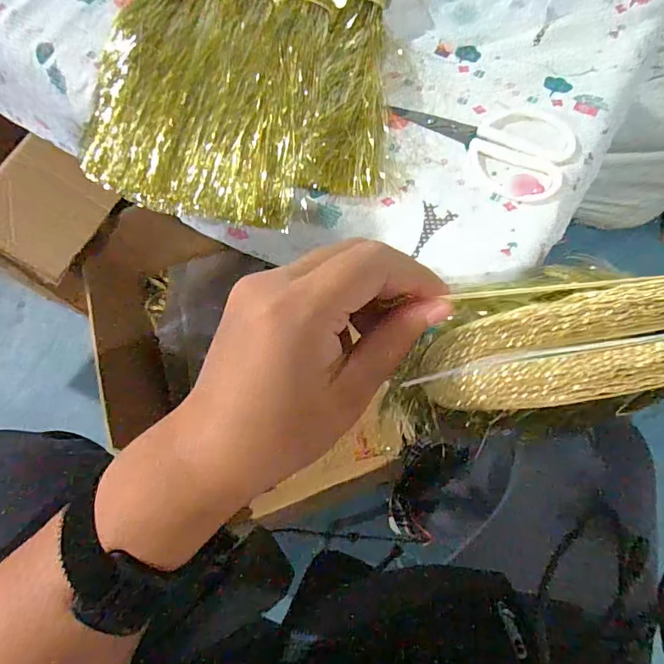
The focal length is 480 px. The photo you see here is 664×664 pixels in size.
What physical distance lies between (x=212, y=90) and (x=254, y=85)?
0.107ft

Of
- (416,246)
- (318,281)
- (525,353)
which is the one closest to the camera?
(318,281)

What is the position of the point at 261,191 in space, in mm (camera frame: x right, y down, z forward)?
(-50, -102, 342)

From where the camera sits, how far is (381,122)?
0.36 m

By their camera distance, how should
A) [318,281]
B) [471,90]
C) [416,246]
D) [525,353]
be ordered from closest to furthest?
[318,281], [525,353], [416,246], [471,90]

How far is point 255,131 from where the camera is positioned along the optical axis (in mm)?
343

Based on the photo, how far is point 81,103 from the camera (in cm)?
41.0

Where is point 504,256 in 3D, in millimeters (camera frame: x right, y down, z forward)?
(120, -53, 331)

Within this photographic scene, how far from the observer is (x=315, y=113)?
1.119 ft

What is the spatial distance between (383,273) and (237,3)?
304 millimetres

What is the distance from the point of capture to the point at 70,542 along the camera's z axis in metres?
0.20

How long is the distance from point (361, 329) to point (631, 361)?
111mm

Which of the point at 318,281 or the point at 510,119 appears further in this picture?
the point at 510,119

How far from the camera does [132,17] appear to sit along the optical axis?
373 millimetres

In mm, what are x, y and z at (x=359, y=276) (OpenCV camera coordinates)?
(10, -21, 179)

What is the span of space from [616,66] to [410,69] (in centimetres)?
16.5

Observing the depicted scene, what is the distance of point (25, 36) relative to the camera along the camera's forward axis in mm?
412

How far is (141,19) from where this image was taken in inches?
14.58

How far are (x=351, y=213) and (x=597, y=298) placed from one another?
194mm

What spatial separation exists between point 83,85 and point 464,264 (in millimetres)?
345

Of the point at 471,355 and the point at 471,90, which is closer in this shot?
the point at 471,355

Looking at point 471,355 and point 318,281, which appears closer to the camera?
point 318,281

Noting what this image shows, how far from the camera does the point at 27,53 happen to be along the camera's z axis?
0.41 m
